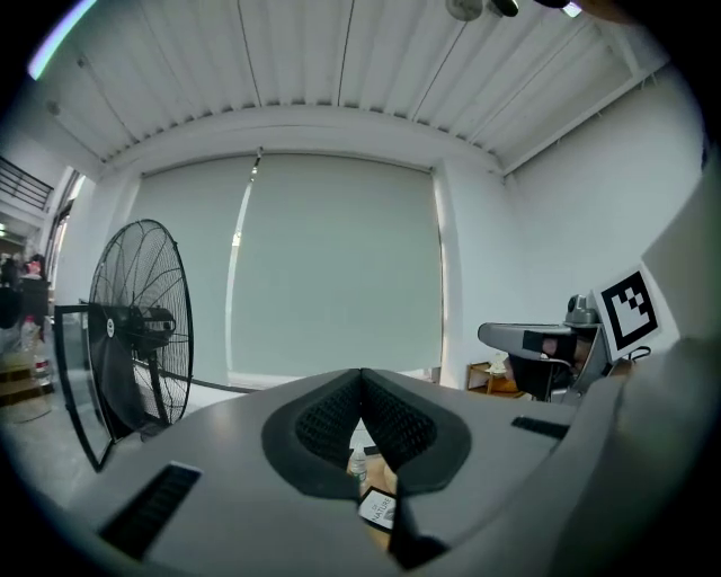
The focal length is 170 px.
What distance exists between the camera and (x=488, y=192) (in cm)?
162.1

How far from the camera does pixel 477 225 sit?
1.489 meters

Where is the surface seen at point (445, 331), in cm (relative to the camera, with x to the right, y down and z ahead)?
(81.9, 47.0, 151.3)

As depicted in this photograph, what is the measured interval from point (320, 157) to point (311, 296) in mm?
1400

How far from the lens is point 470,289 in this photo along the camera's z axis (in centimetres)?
137.3

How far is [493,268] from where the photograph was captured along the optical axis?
1.470m

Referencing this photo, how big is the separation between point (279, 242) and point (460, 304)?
1.623 m

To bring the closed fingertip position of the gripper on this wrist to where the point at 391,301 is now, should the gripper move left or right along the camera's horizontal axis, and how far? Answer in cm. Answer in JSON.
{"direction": "right", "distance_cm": 25.7}

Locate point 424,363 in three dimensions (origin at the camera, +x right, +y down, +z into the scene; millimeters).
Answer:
(586, 740, 1434)

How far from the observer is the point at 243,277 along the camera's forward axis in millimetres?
1221

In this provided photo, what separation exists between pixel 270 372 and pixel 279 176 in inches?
68.40

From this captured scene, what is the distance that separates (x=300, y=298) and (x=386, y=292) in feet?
2.342

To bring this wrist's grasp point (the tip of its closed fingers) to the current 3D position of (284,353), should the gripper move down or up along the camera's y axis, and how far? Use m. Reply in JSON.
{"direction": "down", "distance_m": 0.496}

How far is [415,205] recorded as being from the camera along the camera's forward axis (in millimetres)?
1609

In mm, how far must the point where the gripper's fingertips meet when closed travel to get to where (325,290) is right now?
1262

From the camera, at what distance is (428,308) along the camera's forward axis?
4.929 feet

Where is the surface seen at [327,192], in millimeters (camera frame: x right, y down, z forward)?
(-305, -838, 1444)

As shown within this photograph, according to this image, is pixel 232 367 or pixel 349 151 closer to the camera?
pixel 232 367

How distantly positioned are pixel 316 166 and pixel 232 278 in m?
1.294

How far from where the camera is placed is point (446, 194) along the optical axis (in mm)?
1537

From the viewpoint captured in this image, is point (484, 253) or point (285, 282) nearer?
point (285, 282)

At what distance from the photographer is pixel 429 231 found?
1.604 meters

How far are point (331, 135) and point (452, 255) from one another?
1653 mm

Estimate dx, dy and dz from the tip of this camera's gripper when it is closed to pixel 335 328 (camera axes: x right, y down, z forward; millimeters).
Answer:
(-209, 306, 1208)

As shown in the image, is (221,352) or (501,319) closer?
(221,352)
